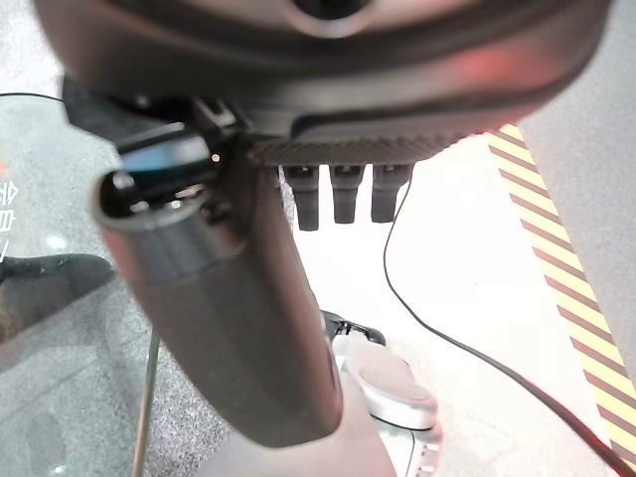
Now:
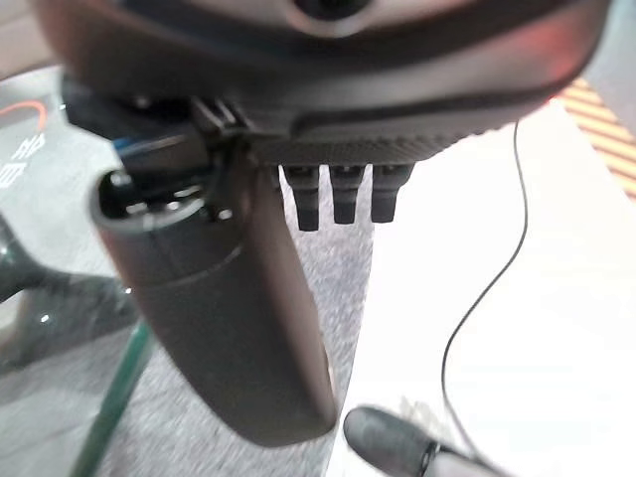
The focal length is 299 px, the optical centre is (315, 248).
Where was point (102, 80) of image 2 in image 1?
on the gripper
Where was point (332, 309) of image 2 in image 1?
hidden
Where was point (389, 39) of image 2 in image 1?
on the gripper
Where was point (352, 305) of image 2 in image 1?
hidden
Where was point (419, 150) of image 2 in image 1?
on the gripper
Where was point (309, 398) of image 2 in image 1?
on the gripper
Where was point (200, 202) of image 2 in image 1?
moved
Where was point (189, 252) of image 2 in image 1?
on the gripper
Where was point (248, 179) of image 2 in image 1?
on the gripper
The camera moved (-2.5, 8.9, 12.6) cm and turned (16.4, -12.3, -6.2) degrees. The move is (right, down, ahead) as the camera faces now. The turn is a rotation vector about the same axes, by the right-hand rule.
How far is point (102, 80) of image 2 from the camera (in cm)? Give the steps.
Match in image 1: it moves with the camera, so can't triangulate
Depth ≈ 4.7 cm
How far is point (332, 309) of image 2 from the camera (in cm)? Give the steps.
Match in image 1: hidden, so can't triangulate
Depth ≈ 48.5 cm
